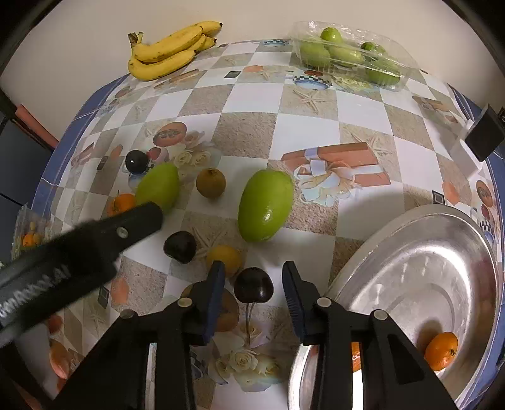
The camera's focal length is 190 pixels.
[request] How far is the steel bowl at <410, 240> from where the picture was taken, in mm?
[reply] 111 mm
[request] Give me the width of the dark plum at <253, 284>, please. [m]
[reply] 0.026 m
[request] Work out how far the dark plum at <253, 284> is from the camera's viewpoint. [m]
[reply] 0.121 m
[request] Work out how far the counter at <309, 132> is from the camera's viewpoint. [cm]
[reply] 17.1 cm
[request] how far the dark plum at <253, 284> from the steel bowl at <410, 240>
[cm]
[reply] 12.5 cm
